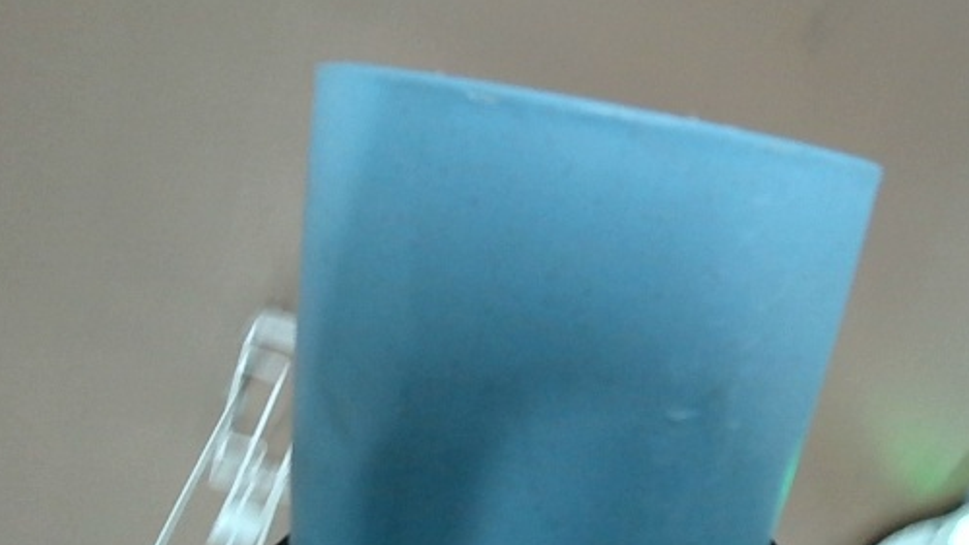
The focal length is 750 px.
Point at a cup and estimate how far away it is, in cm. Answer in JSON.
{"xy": [570, 309], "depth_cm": 8.0}
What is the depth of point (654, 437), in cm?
8.6
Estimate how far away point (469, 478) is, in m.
0.086
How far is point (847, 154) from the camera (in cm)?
48.9
